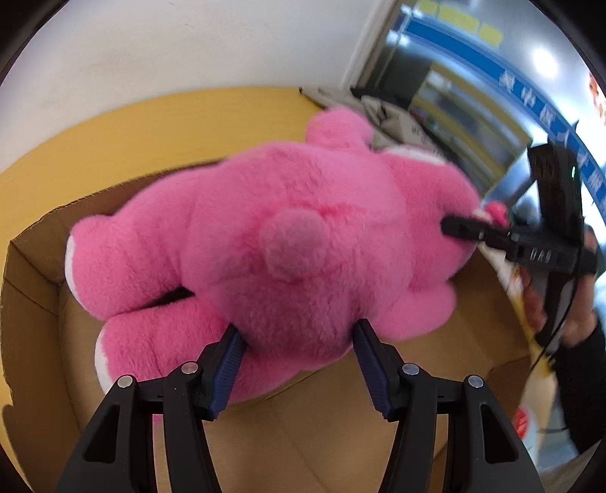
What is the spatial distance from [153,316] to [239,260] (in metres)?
0.07

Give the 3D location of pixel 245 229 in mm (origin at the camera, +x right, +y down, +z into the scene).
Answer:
(-23, -13, 98)

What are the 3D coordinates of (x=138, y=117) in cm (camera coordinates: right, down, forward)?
(-33.5, -30.0, 33.2)

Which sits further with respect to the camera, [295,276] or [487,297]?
[487,297]

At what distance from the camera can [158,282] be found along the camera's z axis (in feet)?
0.37

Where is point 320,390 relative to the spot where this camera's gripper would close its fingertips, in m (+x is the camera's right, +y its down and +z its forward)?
(0.019, 0.075, 0.046)

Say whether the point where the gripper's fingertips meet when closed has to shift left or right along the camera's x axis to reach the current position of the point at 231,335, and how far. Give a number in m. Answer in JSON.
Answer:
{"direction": "left", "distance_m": 0.030}

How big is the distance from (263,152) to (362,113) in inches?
20.10

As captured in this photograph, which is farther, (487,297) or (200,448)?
(487,297)

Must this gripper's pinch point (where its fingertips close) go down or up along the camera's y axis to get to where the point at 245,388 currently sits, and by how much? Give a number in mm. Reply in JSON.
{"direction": "down", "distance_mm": 36}

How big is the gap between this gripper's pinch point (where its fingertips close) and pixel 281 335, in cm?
2.7

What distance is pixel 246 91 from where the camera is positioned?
484 millimetres

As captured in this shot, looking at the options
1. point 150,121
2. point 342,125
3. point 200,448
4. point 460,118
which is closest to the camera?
point 200,448

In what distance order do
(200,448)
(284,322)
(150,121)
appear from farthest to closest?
(150,121)
(284,322)
(200,448)

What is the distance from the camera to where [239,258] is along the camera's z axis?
0.320 feet

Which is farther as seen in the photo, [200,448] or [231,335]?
[231,335]

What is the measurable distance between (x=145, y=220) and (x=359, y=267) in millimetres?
116

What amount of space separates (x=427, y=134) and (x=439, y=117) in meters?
0.08

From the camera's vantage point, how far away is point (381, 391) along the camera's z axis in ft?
0.23

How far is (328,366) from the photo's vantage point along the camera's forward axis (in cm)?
18.9

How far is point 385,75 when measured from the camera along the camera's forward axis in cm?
62.8

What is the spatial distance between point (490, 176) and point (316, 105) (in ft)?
1.88

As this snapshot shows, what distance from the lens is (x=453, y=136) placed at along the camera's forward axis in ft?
1.84

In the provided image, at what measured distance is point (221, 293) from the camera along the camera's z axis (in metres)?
0.10

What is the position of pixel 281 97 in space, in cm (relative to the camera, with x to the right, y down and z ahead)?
(-4.5, -42.7, 50.2)

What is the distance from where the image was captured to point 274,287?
9.9 cm

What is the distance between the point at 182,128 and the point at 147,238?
343mm
